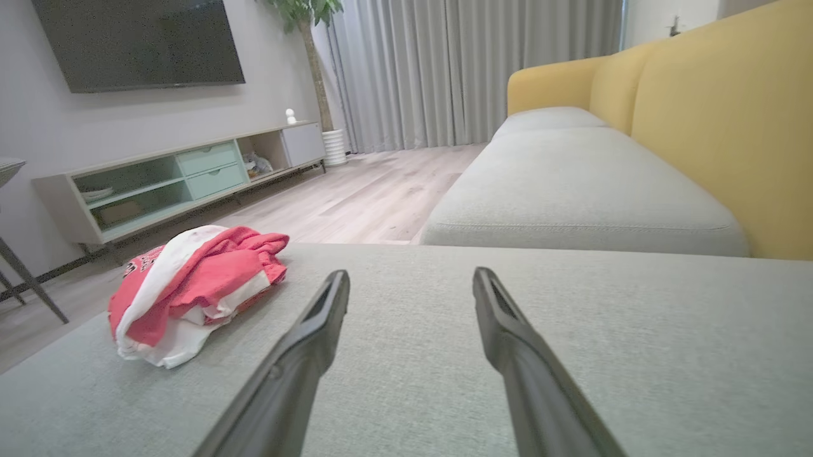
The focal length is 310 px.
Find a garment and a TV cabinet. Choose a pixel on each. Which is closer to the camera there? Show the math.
Garment: pixel (190, 285), depth ≈ 31.1 cm
TV cabinet: pixel (178, 185), depth ≈ 194.0 cm
Compare the depths: 31.1 < 194.0
Closer: garment
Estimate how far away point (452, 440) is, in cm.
18.4
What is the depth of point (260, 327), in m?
0.314
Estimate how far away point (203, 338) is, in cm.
29.7
